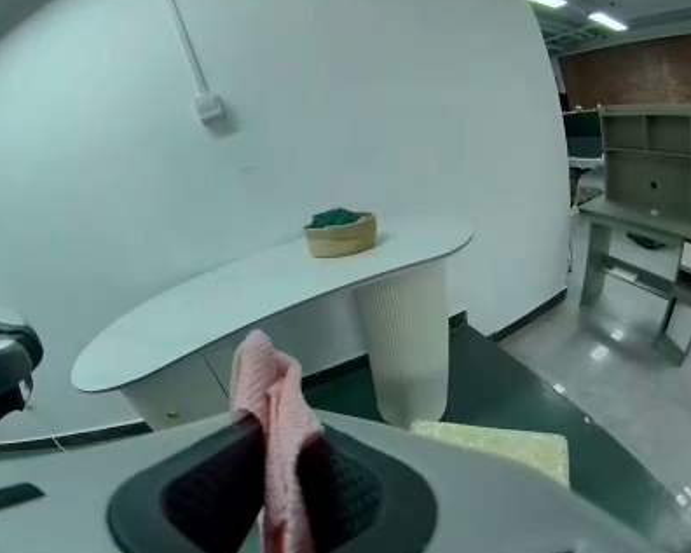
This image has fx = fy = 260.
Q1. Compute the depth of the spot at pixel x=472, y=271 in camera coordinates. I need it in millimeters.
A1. Approx. 1417 mm

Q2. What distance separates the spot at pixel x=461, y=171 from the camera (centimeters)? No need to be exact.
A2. Approx. 122 cm

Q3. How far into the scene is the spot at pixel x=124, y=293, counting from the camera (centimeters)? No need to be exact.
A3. Approx. 85 cm

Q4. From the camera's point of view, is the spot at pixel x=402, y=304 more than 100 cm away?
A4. No

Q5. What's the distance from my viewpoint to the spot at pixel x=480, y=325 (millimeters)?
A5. Approx. 1583 mm

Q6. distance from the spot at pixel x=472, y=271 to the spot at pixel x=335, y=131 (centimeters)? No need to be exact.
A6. Approx. 99 cm

